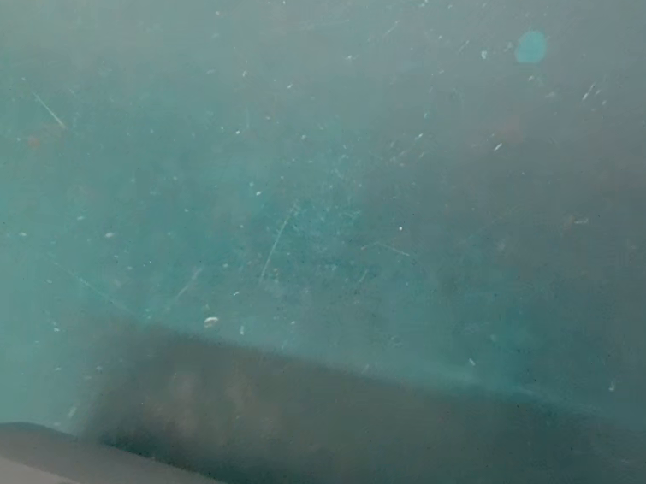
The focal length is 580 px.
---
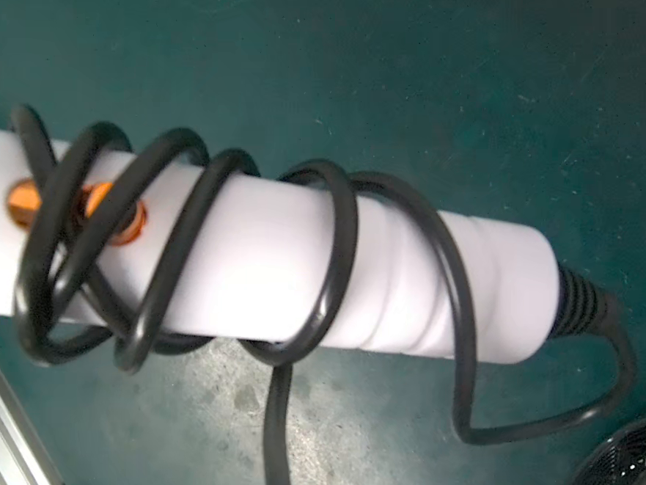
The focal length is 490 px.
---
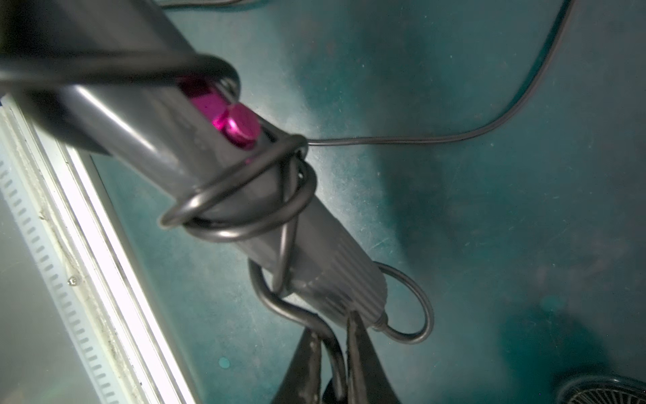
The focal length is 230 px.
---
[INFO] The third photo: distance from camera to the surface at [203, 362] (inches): 9.3
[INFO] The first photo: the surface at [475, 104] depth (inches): 9.4
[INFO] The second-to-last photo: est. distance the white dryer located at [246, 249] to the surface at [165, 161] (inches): 0.9
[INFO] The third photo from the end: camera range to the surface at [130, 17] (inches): 12.0
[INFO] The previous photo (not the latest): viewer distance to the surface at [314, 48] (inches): 13.0
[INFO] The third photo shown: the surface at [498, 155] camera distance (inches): 6.2
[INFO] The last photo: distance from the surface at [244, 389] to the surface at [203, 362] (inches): 2.0
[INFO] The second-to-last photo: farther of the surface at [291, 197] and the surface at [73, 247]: surface at [291, 197]
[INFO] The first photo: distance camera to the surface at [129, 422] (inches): 9.5
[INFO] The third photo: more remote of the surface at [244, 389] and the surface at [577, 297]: surface at [244, 389]
